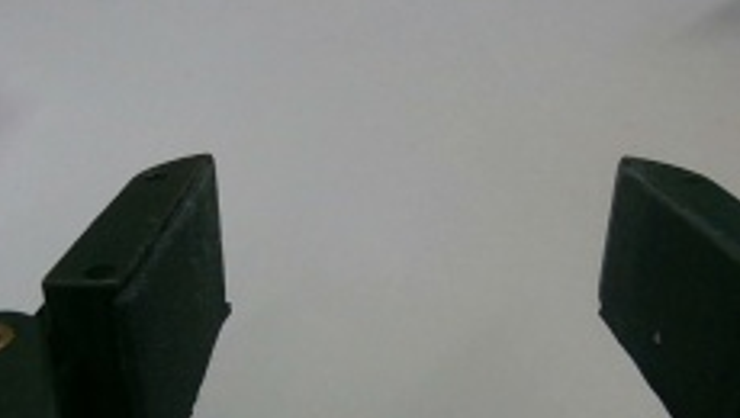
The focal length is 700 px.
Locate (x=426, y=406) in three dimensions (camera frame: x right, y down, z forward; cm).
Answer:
(1.4, 5.0, 17.2)

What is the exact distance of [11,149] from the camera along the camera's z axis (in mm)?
238

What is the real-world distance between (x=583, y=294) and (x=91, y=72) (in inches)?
8.16

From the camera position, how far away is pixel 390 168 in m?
0.247

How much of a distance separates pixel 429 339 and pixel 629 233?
0.094 meters

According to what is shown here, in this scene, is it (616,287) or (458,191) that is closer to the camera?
(616,287)

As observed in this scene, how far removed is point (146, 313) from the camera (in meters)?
0.078

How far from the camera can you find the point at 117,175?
0.233 m

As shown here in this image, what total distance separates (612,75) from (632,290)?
9.23 inches

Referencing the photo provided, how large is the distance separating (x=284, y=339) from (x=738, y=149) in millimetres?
199

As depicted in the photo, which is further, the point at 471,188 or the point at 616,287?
the point at 471,188

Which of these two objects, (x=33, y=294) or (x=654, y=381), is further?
(x=33, y=294)

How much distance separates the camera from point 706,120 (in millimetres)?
290

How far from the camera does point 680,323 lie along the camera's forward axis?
9.1 cm

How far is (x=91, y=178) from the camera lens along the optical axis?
230mm

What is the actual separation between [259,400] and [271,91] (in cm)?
14.6

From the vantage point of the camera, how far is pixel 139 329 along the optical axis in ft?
0.250

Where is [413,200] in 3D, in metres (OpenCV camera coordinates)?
(0.015, -0.002, 0.234)

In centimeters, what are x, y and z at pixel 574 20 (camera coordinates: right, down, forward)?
(10.3, -9.5, 35.6)

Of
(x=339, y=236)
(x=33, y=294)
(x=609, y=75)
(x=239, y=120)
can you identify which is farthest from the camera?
(x=609, y=75)

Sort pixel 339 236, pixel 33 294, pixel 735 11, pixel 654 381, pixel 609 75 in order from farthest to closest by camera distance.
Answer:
pixel 735 11
pixel 609 75
pixel 339 236
pixel 33 294
pixel 654 381

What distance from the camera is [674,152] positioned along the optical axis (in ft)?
0.887

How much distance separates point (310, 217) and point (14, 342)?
0.153 m
